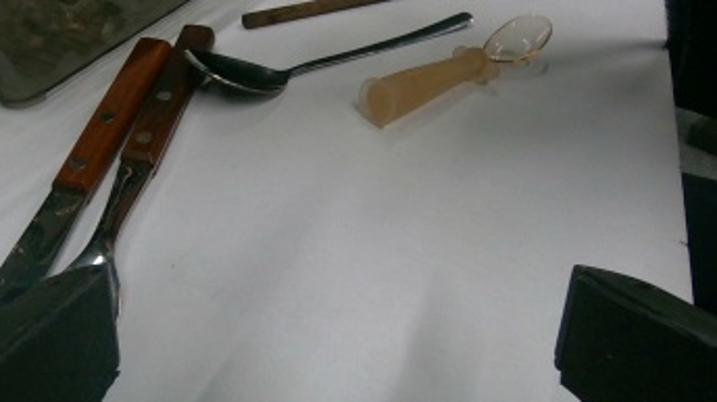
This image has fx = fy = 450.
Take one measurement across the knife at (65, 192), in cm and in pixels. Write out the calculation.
Actual size ≈ 1.3 cm
Endpoints: (53, 185), (85, 205)
Size in the image = √((85 − 53)² + (205 − 185)²) = 38 px
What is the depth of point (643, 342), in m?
0.07
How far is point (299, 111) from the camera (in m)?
0.20
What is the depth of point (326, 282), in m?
0.15
